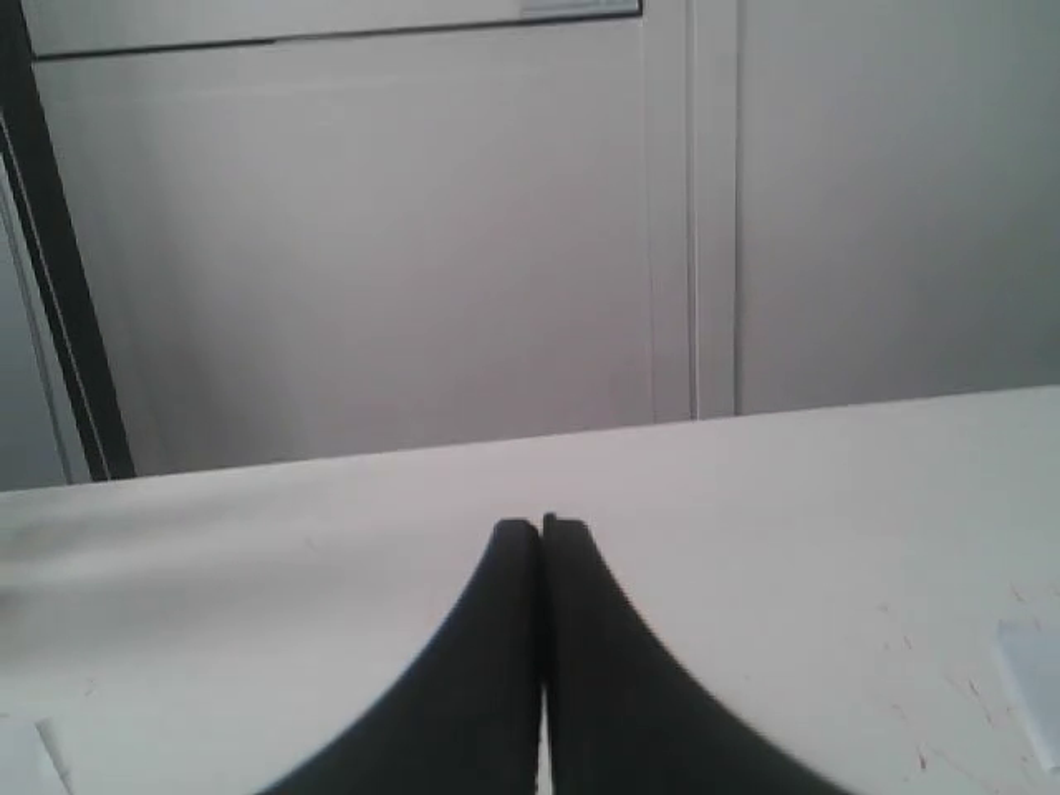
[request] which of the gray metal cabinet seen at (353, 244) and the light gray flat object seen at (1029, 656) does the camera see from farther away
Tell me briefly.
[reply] I think the gray metal cabinet.
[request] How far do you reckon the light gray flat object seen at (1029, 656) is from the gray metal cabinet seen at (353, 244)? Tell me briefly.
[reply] About 73.3 centimeters apart.
